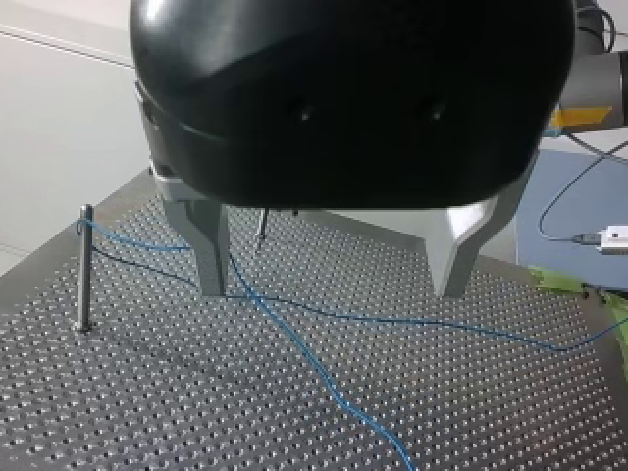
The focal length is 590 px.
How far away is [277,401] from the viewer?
63.5 centimetres

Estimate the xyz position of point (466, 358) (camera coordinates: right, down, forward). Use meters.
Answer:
(0.196, 0.159, 0.778)

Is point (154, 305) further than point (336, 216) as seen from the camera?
No

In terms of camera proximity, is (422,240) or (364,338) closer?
(364,338)

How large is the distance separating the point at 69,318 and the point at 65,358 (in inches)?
2.64

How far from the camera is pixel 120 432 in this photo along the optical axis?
0.552 meters

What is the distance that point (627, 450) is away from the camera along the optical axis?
69.2cm

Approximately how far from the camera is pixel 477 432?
662 millimetres

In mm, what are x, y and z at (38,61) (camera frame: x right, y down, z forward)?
(-723, -455, 1554)

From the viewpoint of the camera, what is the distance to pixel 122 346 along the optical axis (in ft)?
2.145

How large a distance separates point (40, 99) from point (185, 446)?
134.5 cm

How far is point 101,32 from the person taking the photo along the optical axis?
1.661 metres

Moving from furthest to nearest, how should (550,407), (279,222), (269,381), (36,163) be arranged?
(36,163) > (279,222) > (550,407) > (269,381)

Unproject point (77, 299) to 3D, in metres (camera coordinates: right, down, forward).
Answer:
(-0.287, 0.077, 0.711)

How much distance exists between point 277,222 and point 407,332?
308 mm

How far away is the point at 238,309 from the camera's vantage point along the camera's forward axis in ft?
2.502

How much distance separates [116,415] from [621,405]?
2.003 ft

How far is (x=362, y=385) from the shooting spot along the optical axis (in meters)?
0.687

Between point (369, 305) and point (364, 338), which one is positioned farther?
point (369, 305)

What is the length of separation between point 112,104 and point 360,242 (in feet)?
2.981

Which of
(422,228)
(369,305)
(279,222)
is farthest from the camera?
(422,228)

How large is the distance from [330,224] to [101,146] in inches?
35.12

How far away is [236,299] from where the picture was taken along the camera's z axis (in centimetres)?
77.9
